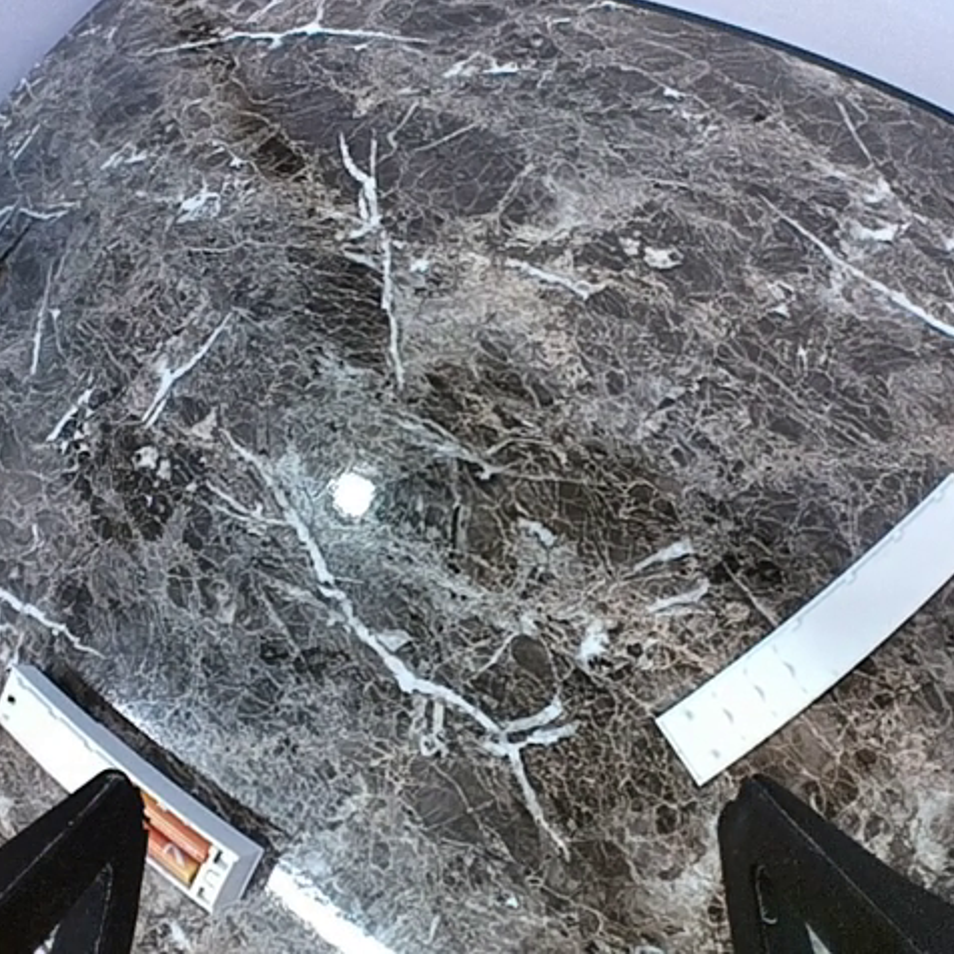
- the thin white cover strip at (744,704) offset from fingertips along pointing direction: 9.6 cm.
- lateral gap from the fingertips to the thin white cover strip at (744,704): 10.7 cm to the right.
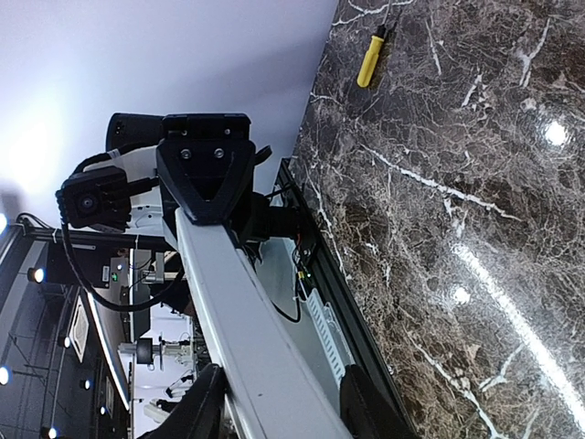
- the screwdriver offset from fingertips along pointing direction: 40.7 cm.
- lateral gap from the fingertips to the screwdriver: 12.6 cm to the right.
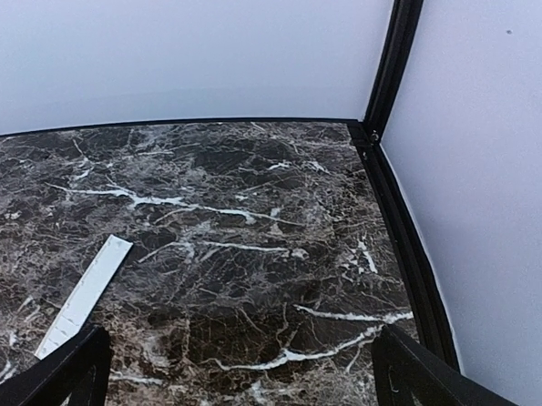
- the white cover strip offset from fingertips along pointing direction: 15.0 cm.
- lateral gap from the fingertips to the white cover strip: 14.2 cm to the left.
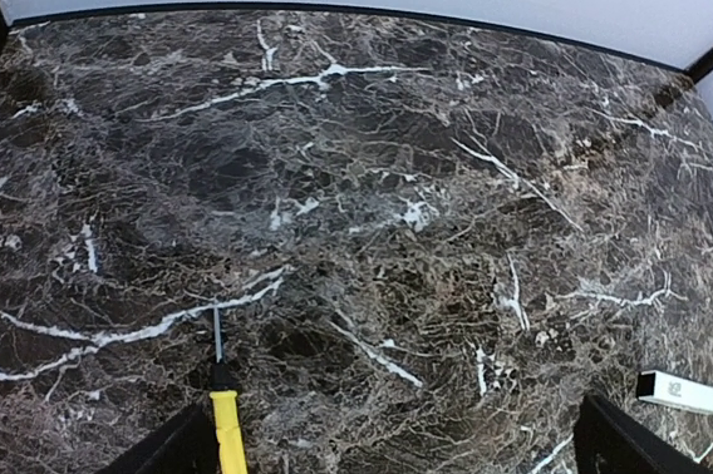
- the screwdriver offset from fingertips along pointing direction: 11.7 cm.
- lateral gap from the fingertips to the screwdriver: 11.0 cm to the left.
